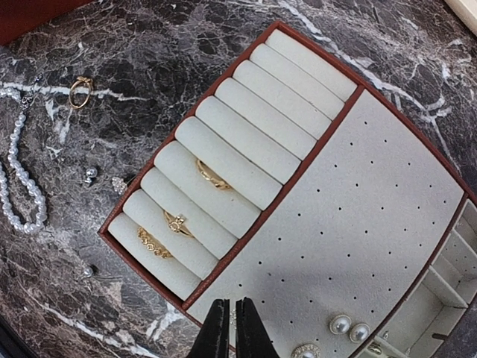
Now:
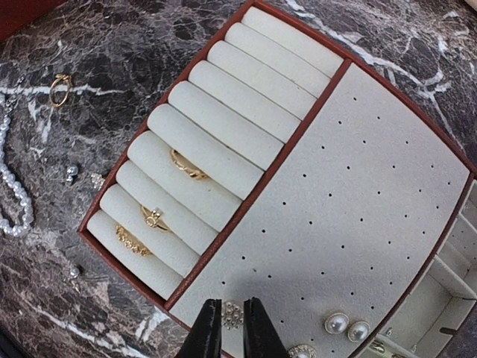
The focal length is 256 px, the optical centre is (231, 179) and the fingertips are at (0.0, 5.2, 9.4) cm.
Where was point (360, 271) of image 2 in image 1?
[363, 277]
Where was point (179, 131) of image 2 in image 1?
[206, 144]
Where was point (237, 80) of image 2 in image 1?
[261, 100]
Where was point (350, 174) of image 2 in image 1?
[358, 190]
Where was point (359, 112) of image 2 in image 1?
[369, 135]
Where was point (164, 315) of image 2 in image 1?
[177, 315]
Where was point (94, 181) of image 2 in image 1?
[115, 184]
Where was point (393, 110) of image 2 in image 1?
[398, 134]
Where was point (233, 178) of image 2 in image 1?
[255, 190]
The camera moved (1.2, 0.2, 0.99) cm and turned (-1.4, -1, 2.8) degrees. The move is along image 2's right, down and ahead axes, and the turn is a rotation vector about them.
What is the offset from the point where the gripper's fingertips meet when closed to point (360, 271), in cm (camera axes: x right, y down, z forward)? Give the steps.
Same point in image 1: (363, 277)
Lens distortion: too large to triangulate
Estimated depth ≈ 10.0 cm
Right of the camera ≈ 5.8 cm
Down from the camera ≈ 4.1 cm
Offset = (right, down, depth) − fingertips = (5.8, 4.1, 10.0) − (0.0, 5.2, 9.4) = (5.8, -1.1, 0.6) cm
Between the fingers? no
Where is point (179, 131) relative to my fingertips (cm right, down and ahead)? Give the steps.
Same point in image 1: (206, 144)
Lens distortion: small
Without the rotation = (206, 144) rotated by (1.4, 1, -2.8) degrees = (209, 139)
Disparity in x = 209 − 179 = 30 px
Pixels from centre = 209 − 231 = -22 px
Depth = (focal length × move right − pixels from centre × move ahead) / disparity = (256 × 1.2 − (-22) × 0.99) / 30 = (307.2 − (-21.78)) / 30 = 328.98 / 30 = 11.0 cm
Right of the camera = (x − centre x) × depth / focal length = (179 − 231) × 11.0 / 256 = -2.2 cm
Down from the camera = (y − centre y) × depth / focal length = (131 − 179) × 11.0 / 256 = -2.1 cm
Offset = (right, down, depth) − fingertips = (-2.2, -2.1, 11.0) − (0.0, 5.2, 9.4) = (-2.2, -7.3, 1.6) cm
Between the fingers? no
